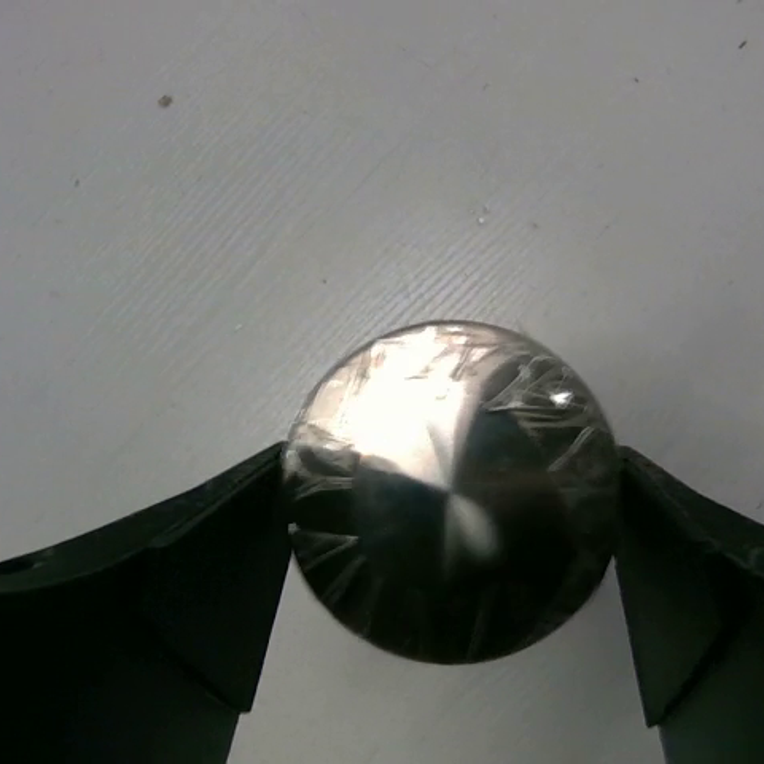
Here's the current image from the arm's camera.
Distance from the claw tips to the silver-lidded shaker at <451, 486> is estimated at 0.029 m.
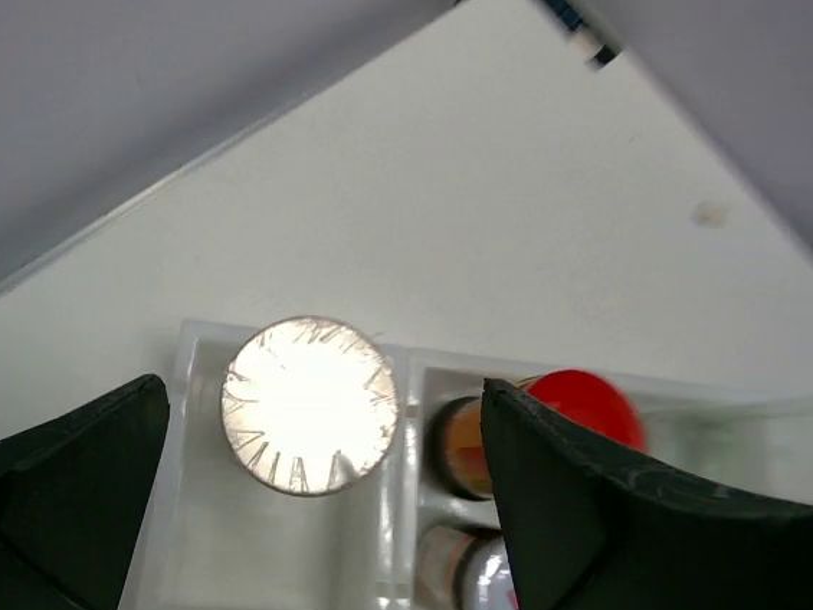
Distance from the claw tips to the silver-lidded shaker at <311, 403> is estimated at 0.057 m.
